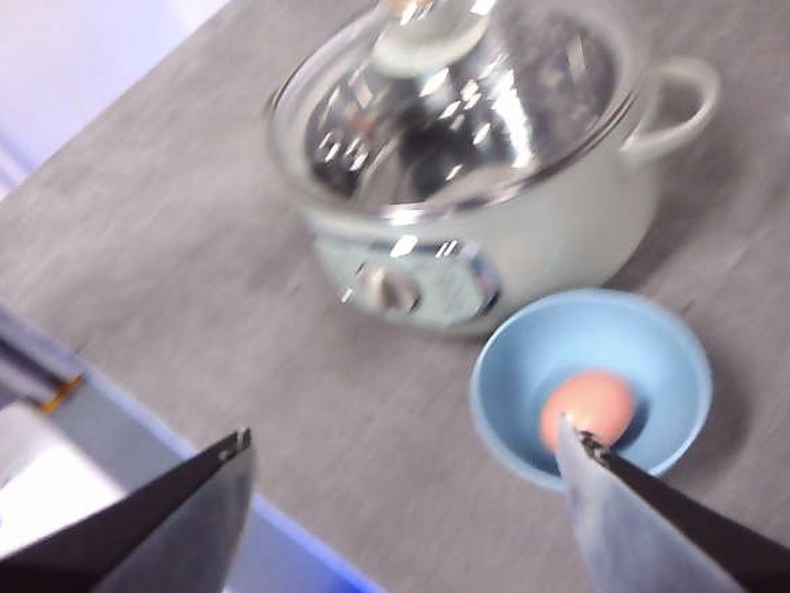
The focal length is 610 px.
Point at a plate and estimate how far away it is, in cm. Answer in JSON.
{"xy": [647, 349], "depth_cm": 35.7}
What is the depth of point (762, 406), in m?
0.351
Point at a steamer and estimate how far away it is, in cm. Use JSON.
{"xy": [510, 232], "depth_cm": 33.0}
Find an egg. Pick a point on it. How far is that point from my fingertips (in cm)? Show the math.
Where the fingertips would meet: at (410, 443), depth ≈ 13.4 cm
Egg: at (589, 404), depth ≈ 34.0 cm
Ahead = object depth - fingertip depth = 34.0 - 13.4 = 20.6 cm
Right of the fingertips ≈ 9.8 cm
Down from the fingertips ≈ 1.8 cm
Distance = √(ahead² + right² + down²) = √(20.6² + 9.8² + 1.8²) = 22.9 cm
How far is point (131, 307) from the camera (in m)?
0.570
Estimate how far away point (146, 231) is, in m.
0.633
